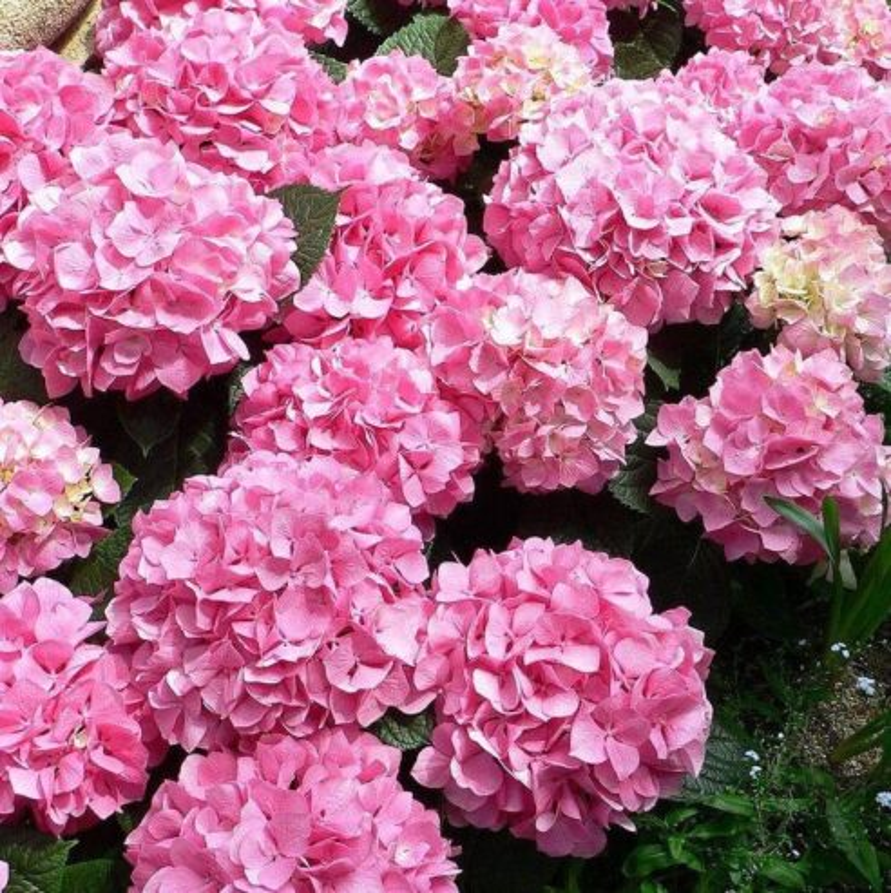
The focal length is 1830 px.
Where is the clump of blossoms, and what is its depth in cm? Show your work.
Position in the image: (272, 604)
Opposite edges: (120, 647), (421, 553)
Size in pixels = sqrt((421 - 120)^2 + (647 - 553)^2) = 315 px
Actual size: about 16.8 cm
Depth = focal length * actual size / size in pixels = 1830 * 16.8 / 315 = 97.6 cm
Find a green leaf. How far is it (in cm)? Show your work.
Position in the image: (310, 223)
Opposite edges: (306, 185), (308, 279)
Size in pixels = sqrt((308 - 306)^2 + (279 - 185)^2) = 94 px
Actual size: about 6.0 cm
Depth = focal length * actual size / size in pixels = 1830 * 6.0 / 94 = 116.8 cm
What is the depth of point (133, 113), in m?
1.23
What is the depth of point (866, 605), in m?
1.11
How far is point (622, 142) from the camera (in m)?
1.19
